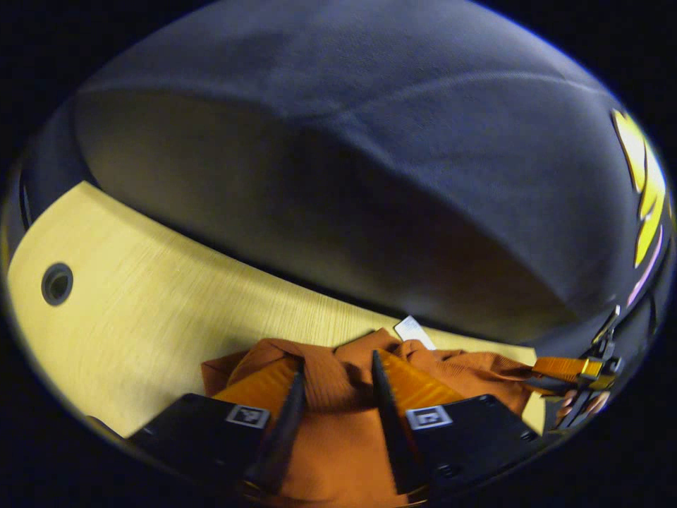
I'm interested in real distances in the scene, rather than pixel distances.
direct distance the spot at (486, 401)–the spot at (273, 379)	10.4 cm
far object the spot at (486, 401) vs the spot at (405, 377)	the spot at (405, 377)
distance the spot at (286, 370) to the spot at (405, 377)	6.7 cm
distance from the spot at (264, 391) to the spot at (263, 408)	1.4 cm
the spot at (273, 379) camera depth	9.9 cm
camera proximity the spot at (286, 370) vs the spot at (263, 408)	the spot at (263, 408)
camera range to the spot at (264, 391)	8.6 cm
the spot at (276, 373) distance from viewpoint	10.5 cm
